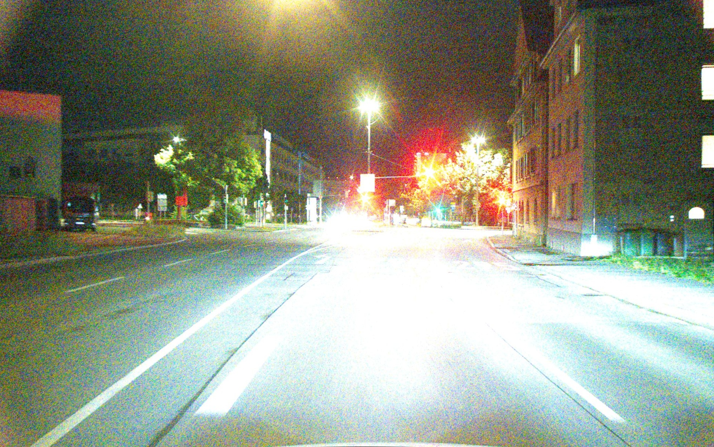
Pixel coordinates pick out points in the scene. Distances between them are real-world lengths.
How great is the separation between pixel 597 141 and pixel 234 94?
48.2m

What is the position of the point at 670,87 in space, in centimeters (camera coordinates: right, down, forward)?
(1294, -529, 2525)

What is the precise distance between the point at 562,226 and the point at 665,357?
24.9 m

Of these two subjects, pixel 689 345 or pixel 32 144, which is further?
pixel 32 144

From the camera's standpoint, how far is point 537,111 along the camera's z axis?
39.8 m

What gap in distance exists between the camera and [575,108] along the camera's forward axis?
2740 cm

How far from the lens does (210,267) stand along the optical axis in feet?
58.6

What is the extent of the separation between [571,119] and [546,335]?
22.9m

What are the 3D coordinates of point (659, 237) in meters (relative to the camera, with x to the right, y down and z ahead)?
(11.23, 0.62, 22.73)

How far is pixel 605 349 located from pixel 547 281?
29.0 ft

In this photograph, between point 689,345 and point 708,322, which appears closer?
point 689,345

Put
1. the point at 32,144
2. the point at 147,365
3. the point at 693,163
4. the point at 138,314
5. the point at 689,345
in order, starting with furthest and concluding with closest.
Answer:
the point at 32,144 > the point at 693,163 > the point at 138,314 > the point at 689,345 > the point at 147,365

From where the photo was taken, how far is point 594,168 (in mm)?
25229

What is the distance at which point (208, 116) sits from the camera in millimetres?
63561

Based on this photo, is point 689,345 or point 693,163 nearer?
point 689,345

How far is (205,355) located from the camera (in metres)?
6.69

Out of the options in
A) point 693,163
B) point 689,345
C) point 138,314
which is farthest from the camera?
point 693,163

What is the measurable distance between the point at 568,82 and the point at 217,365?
27254 millimetres

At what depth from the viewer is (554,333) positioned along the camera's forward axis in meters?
8.45

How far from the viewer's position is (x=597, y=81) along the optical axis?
1008 inches

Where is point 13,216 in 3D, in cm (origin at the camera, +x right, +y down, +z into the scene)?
(-1979, -18, 3404)

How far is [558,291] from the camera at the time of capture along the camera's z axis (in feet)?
44.6

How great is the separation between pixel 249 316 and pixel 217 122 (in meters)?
56.2
